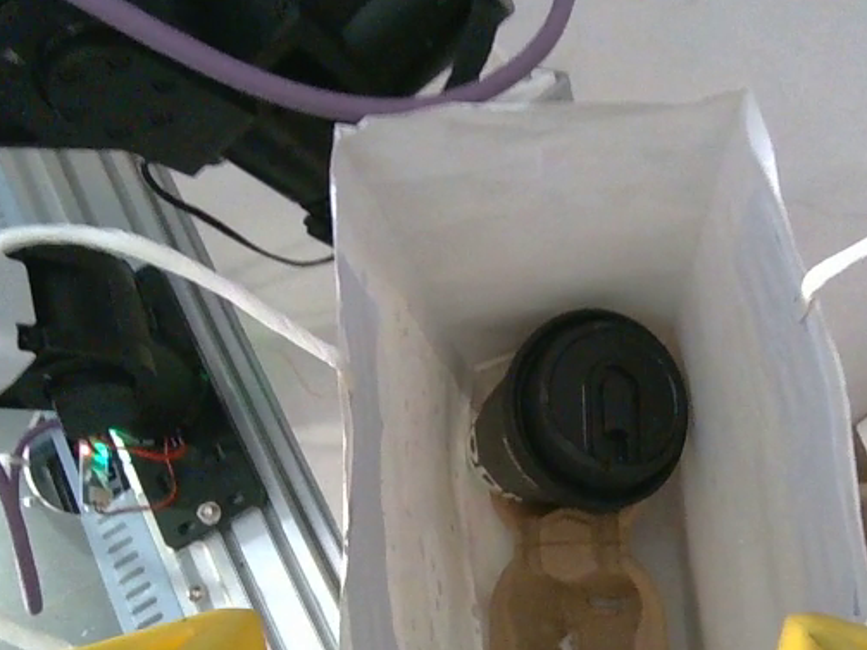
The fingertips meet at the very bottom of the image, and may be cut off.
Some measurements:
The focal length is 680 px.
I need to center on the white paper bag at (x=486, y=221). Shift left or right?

left

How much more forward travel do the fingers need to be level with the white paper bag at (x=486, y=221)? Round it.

16 cm

